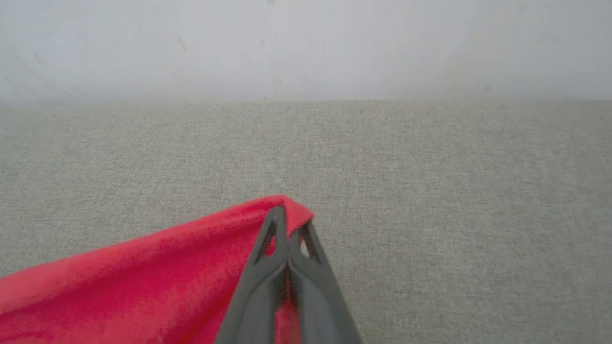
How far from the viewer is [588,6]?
12.91 inches

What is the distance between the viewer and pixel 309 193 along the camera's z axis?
0.761ft

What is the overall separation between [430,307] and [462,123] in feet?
0.55

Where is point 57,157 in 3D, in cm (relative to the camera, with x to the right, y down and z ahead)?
(-23.2, -1.4, 27.7)

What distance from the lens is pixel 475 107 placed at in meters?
0.29

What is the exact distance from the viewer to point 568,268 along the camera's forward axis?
192 millimetres

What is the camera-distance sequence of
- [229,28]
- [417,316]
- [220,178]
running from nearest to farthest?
1. [417,316]
2. [220,178]
3. [229,28]

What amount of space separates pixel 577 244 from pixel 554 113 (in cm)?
13.7

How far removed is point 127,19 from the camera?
0.37 m

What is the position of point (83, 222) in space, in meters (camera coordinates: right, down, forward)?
(-0.167, 0.038, 0.224)

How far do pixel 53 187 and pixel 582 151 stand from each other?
1.415 ft

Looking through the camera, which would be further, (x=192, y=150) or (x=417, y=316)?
(x=192, y=150)

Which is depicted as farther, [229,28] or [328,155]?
[229,28]

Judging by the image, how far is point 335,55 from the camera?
39.7 cm

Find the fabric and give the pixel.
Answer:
(106,304)

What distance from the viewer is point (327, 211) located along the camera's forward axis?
0.22m

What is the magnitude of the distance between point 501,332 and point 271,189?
0.16 m

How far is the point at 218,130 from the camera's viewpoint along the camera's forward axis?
0.952 ft
